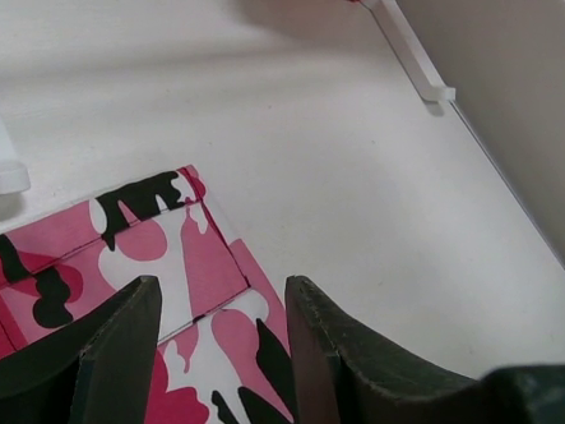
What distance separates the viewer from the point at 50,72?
37.4 centimetres

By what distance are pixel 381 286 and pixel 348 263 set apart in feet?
0.122

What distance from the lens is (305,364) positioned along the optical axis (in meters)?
0.106

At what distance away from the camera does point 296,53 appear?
0.542 metres

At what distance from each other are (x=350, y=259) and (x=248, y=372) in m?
0.163

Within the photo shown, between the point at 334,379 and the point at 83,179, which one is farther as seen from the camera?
the point at 83,179

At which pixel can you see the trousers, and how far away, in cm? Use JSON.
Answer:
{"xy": [154, 229], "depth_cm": 32.1}

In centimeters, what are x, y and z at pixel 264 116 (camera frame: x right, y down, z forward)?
(-1.7, -8.9, 47.2)

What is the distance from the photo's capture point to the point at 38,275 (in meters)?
0.283

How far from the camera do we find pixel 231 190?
411 millimetres

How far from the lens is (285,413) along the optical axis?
12.27 inches

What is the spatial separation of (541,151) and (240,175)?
426mm

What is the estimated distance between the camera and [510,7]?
63.8cm

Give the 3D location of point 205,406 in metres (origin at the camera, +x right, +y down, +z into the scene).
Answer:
(-0.046, 0.118, 0.295)

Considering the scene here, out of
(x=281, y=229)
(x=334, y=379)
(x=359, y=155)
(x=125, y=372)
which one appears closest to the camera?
(x=334, y=379)

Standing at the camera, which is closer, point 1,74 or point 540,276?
point 1,74

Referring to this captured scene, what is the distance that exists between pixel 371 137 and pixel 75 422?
50.0cm

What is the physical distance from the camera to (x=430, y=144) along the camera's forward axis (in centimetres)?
59.2
